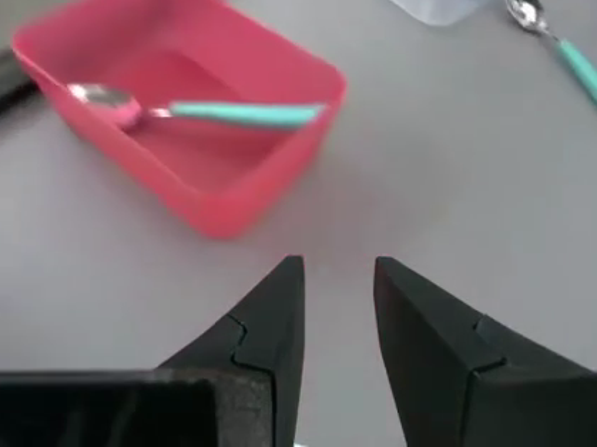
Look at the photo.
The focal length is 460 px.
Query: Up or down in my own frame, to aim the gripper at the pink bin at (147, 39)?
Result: Up
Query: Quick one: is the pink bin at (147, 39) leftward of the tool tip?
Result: Yes
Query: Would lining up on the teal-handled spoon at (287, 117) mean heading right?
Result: No
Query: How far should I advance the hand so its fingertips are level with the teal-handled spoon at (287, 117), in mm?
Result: 203 millimetres
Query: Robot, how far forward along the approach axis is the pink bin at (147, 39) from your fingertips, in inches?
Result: 11 inches
